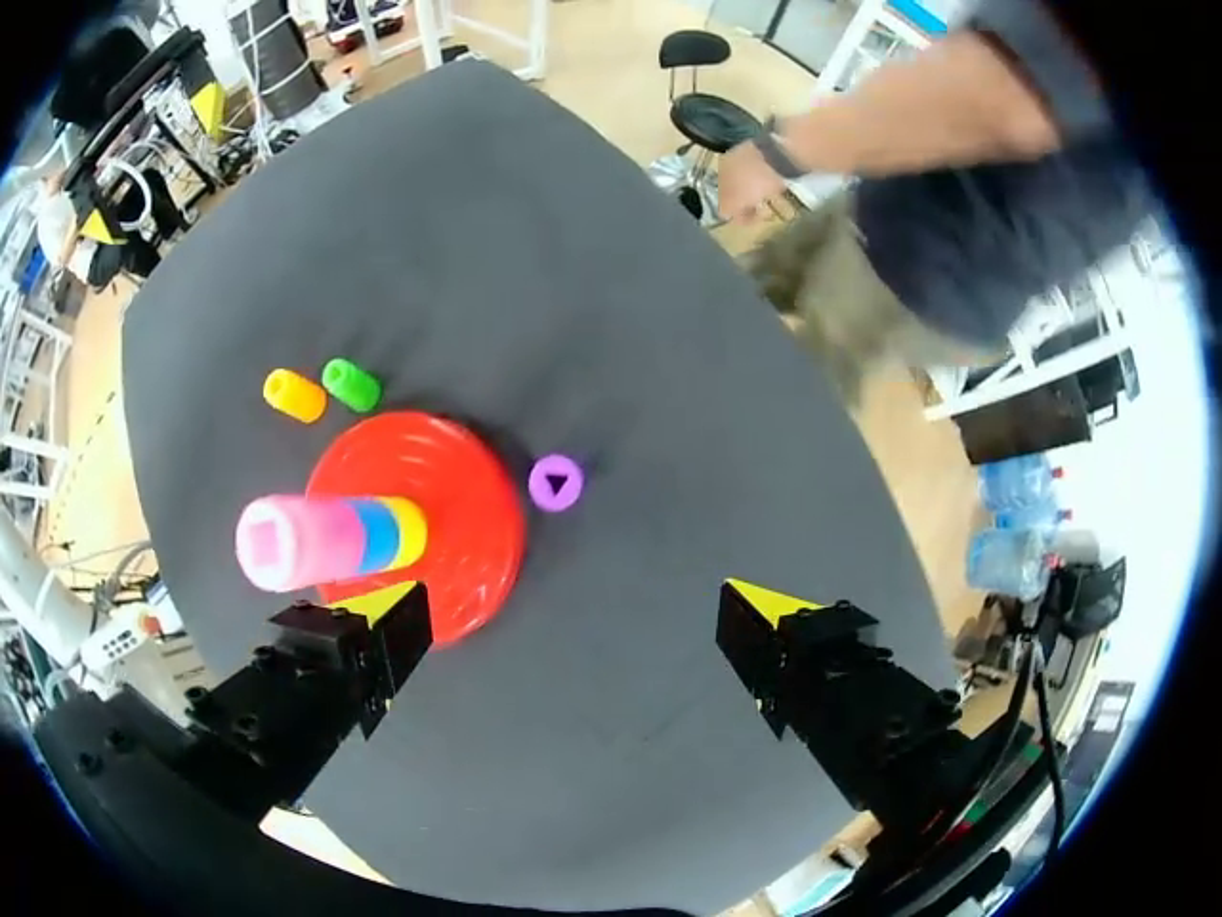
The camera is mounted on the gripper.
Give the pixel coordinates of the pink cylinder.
(296, 541)
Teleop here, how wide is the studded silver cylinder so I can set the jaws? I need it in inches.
Not in frame.
